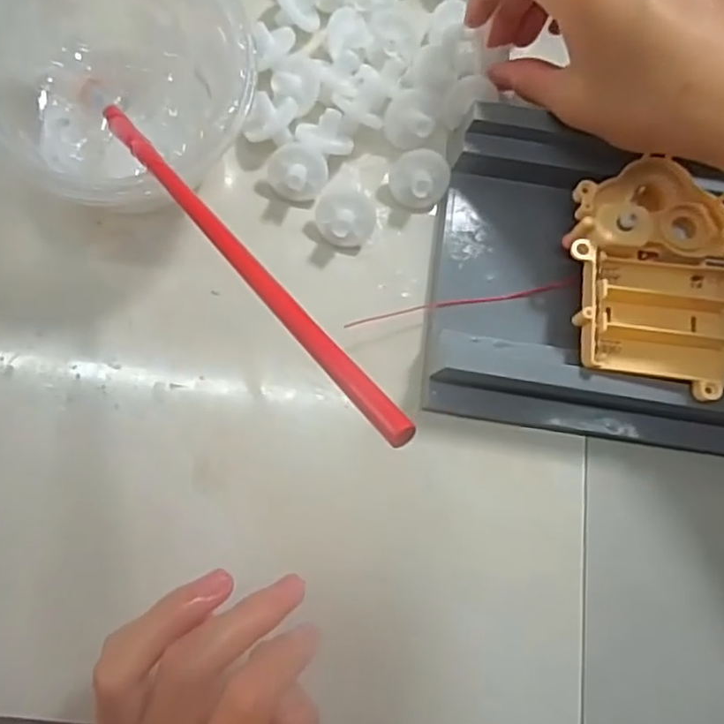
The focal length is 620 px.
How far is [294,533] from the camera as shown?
0.914 ft

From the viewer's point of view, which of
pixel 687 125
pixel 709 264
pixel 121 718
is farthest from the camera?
pixel 709 264

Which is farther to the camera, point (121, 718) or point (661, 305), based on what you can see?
point (661, 305)

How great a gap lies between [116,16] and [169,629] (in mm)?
255

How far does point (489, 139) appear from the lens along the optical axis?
0.29 meters

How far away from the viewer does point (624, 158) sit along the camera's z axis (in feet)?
0.96

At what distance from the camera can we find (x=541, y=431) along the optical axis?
0.30 m

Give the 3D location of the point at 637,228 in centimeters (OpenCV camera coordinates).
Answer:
(11.3, -5.7, 27.4)

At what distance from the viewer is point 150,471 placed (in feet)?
0.87

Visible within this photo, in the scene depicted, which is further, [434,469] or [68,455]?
[434,469]

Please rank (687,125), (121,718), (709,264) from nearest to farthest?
(121,718), (687,125), (709,264)

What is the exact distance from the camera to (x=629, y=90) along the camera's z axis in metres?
0.24

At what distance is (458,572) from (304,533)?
7.3 centimetres

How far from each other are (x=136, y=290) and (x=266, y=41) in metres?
0.14

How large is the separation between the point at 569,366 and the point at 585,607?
0.11 m

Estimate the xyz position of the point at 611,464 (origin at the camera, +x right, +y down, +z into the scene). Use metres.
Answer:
(0.114, 0.047, 0.308)

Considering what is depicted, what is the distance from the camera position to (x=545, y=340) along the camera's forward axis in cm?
28.8

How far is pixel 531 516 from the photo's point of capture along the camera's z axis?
0.30 meters

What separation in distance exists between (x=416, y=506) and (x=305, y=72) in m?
0.21

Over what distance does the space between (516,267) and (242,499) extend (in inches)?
6.61

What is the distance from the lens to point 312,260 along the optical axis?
29.5 centimetres

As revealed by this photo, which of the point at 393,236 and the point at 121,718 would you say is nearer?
the point at 121,718

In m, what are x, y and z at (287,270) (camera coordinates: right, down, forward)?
(-0.037, -0.044, 0.290)
